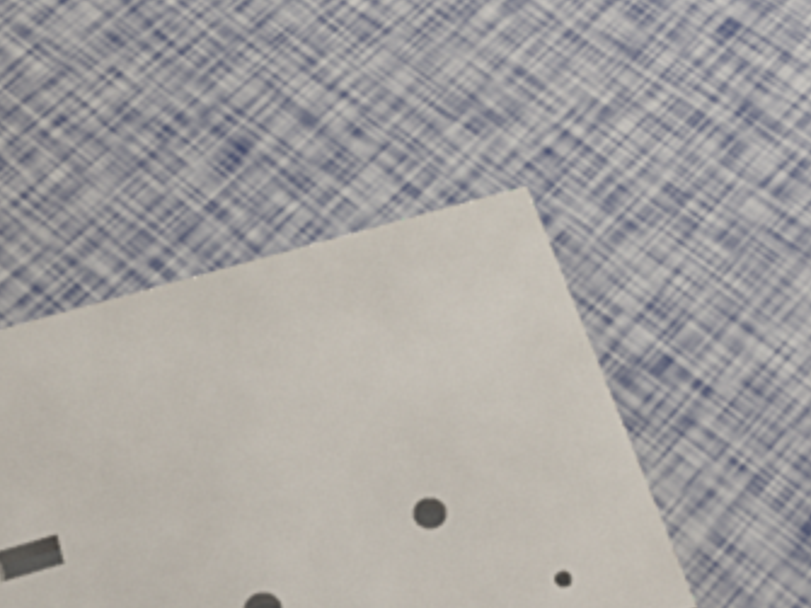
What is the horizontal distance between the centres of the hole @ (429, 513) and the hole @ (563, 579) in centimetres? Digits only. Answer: 4.8
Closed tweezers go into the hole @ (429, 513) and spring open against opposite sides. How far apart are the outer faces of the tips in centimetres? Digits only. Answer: 1.1
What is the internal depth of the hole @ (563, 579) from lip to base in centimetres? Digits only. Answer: 0.6
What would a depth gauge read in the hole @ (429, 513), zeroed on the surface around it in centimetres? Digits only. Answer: 0.9
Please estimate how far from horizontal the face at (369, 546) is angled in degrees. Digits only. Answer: 0
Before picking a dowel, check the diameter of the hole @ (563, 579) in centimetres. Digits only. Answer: 0.6
